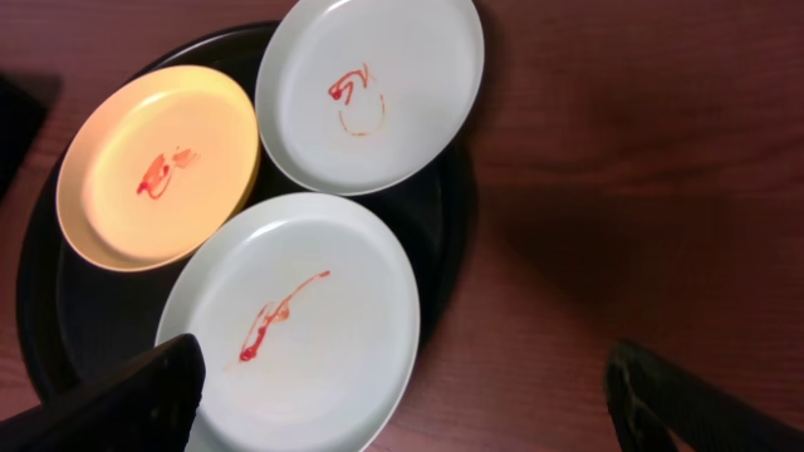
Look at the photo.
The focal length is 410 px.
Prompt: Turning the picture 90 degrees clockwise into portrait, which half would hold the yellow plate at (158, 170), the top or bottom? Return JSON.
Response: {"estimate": "top"}

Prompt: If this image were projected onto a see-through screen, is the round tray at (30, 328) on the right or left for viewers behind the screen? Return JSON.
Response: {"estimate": "right"}

